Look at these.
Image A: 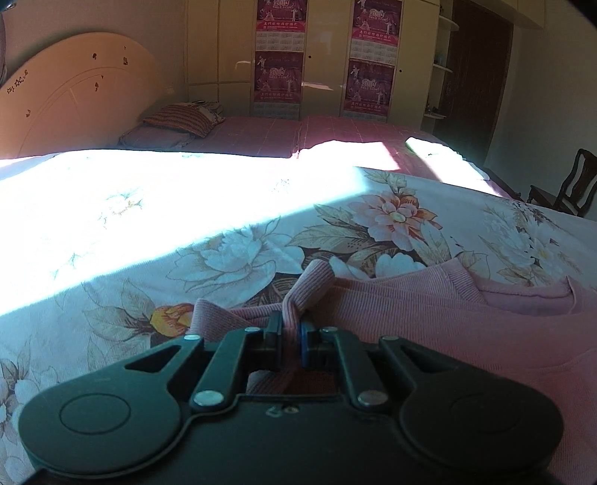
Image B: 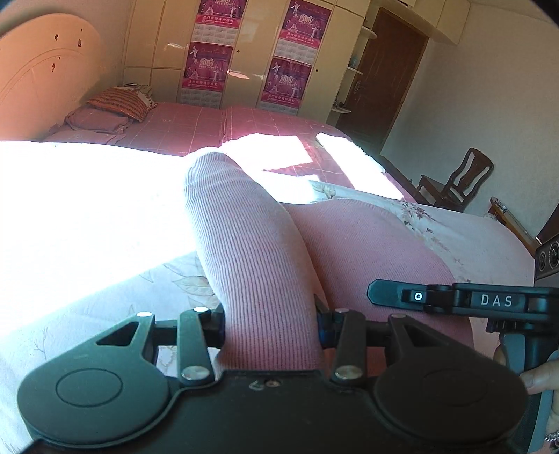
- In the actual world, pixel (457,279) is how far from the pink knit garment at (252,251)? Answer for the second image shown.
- That's roughly 437 mm.
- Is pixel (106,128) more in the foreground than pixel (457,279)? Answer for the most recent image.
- nope
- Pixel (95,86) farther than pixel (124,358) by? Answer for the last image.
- 1133 mm more distance.
